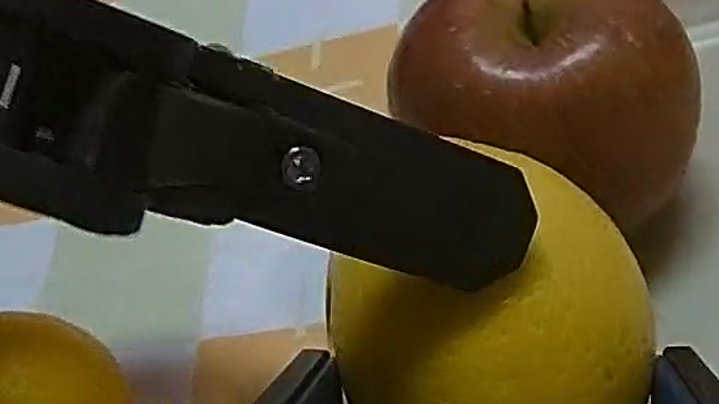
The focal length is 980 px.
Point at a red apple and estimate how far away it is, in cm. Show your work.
Location: (558, 60)
Endpoints: (423, 3), (695, 137)
Span in the image = √((695 − 423)² + (137 − 3)²) = 303 px
Physical span ≈ 6.3 cm
Distance = focal length × physical span ÷ span in the image = 980 × 6.3 ÷ 303 = 20.4 cm
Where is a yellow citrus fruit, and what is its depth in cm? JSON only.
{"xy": [29, 373], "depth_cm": 17.4}
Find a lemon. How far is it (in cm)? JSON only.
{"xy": [501, 398], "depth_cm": 13.0}
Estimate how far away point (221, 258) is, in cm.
25.1
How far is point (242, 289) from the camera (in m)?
0.242
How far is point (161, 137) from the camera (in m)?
0.086
